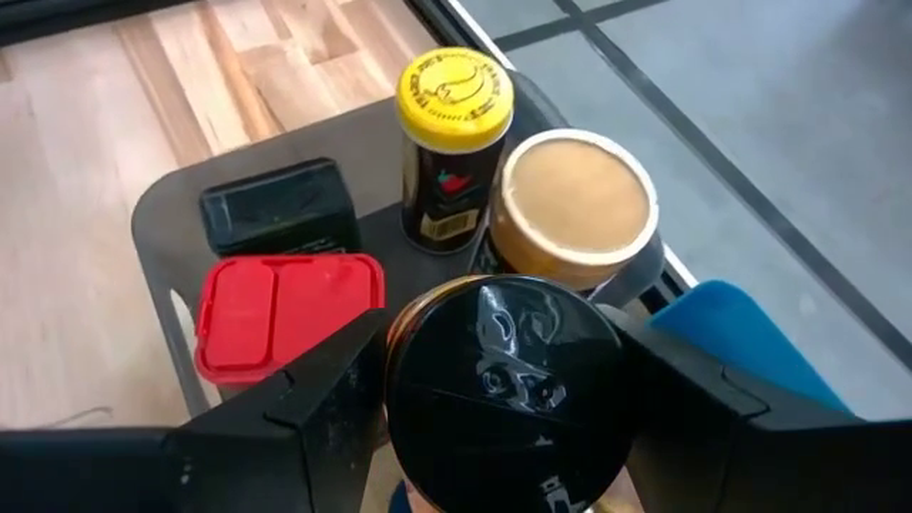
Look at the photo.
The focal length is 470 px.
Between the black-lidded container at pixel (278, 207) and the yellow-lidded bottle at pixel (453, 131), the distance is 8 cm.
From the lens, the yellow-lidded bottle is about 18 cm away.
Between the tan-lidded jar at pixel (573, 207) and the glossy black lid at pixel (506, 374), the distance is 10 cm.
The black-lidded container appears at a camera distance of 19 cm.
